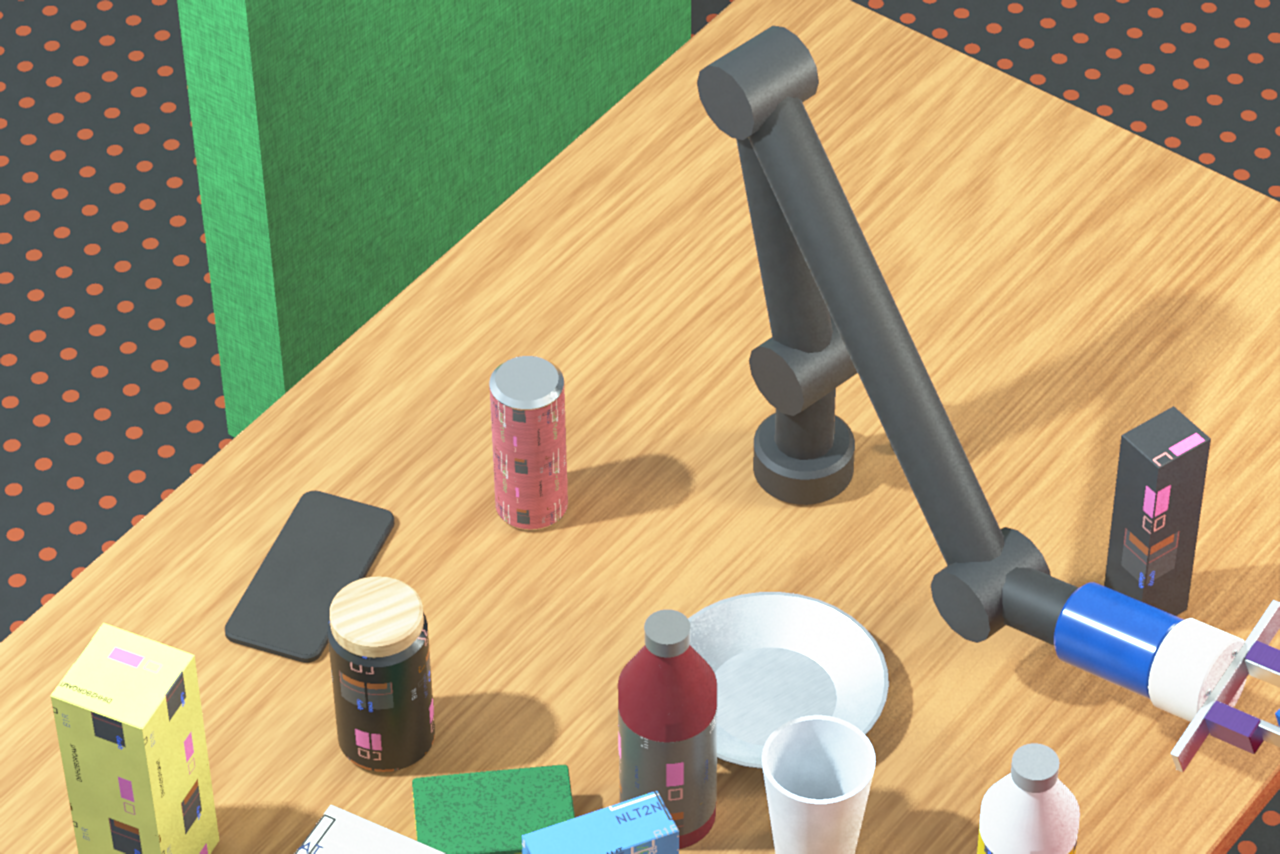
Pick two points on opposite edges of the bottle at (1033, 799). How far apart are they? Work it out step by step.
Real span ≈ 5.7 cm
Opposite edges: (984, 799), (1074, 799)
Apparent span = 1074 − 984 = 90 px
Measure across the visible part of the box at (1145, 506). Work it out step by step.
Real span ≈ 6.2 cm
Opposite edges: (1113, 502), (1200, 514)
Apparent span = √((1200 − 1113)² + (514 − 502)²) = 88 px
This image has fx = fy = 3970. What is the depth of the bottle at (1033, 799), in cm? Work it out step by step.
Depth = focal length × real span / apparent span = 3970 × 5.7 / 90 = 251.4 cm
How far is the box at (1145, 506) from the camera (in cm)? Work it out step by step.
Depth = focal length × real span / apparent span = 3970 × 6.2 / 88 = 279.7 cm
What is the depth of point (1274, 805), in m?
3.873
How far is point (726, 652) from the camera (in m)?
2.794
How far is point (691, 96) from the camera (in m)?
3.215
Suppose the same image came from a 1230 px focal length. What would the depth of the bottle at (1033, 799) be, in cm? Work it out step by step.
Depth = focal length × real span / apparent span = 1230 × 5.7 / 90 = 77.9 cm
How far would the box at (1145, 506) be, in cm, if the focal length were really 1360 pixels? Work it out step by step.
Depth = focal length × real span / apparent span = 1360 × 6.2 / 88 = 95.8 cm
